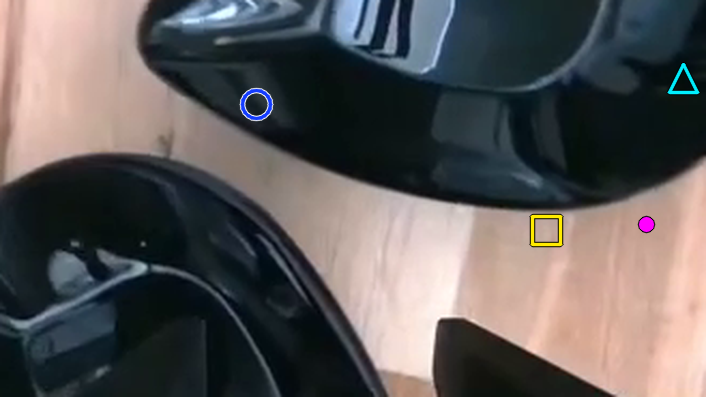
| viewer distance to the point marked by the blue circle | 11 cm. |
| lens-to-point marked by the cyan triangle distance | 11 cm. |
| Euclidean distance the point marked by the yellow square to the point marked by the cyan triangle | 3 cm. |
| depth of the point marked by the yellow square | 13 cm. |
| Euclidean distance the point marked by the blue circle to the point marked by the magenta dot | 7 cm. |
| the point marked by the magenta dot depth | 13 cm. |
